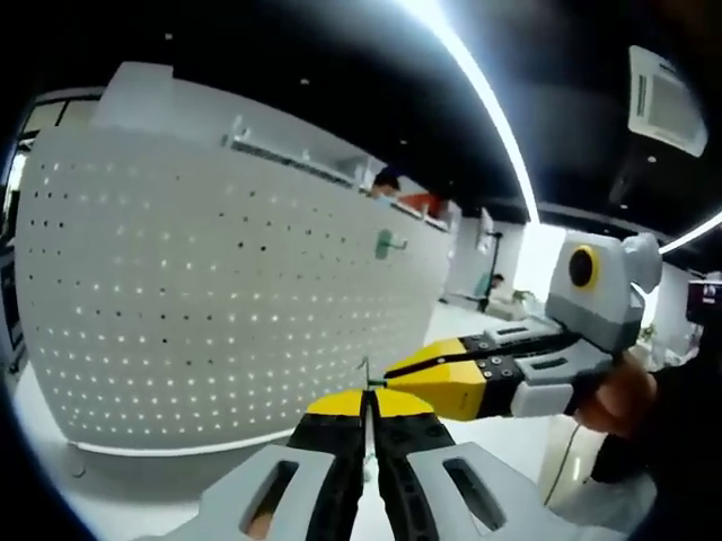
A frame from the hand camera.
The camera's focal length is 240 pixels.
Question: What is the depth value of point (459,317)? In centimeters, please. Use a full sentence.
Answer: The depth of point (459,317) is 150.9 cm.

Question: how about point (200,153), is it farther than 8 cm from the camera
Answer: Yes

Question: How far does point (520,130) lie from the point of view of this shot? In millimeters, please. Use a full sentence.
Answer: From the lens, point (520,130) is about 2030 mm away.

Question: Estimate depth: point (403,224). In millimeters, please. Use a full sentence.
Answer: The distance between the lens and point (403,224) is 380 mm.

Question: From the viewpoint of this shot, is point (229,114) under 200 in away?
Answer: Yes

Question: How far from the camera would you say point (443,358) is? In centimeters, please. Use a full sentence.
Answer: Point (443,358) lies at roughly 12.1 cm from the camera.

